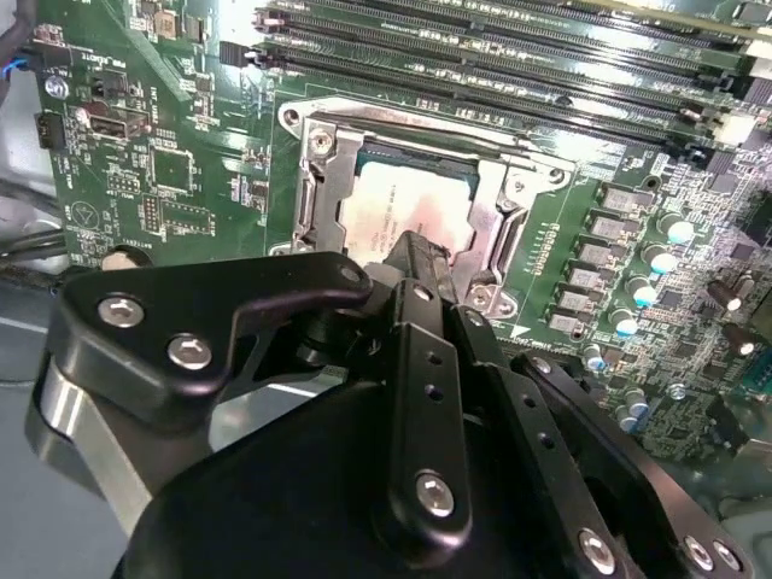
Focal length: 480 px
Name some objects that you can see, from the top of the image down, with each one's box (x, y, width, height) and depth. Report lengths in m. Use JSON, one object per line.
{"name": "green motherboard", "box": [31, 0, 741, 461], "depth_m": 0.176}
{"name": "black memory slot", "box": [356, 0, 345, 74], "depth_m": 0.144}
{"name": "black memory slot", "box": [286, 14, 398, 99], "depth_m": 0.150}
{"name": "black memory slot", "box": [276, 46, 392, 99], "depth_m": 0.157}
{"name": "metal CPU socket bracket", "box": [279, 96, 296, 222], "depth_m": 0.164}
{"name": "silver CPU processor", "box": [279, 96, 296, 222], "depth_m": 0.168}
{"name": "silver cylindrical capacitor", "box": [657, 212, 38, 32], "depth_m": 0.162}
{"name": "silver cylindrical capacitor", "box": [642, 244, 36, 31], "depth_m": 0.168}
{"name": "silver cylindrical capacitor", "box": [625, 276, 32, 32], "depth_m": 0.175}
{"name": "silver cylindrical capacitor", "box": [707, 280, 35, 31], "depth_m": 0.175}
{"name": "silver cylindrical capacitor", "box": [609, 308, 29, 30], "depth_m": 0.183}
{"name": "silver cylindrical capacitor", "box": [723, 323, 33, 33], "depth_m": 0.179}
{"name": "silver cylindrical capacitor", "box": [583, 344, 24, 28], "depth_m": 0.194}
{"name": "silver cylindrical capacitor", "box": [625, 388, 24, 31], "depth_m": 0.202}
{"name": "silver cylindrical capacitor", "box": [615, 405, 23, 28], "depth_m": 0.208}

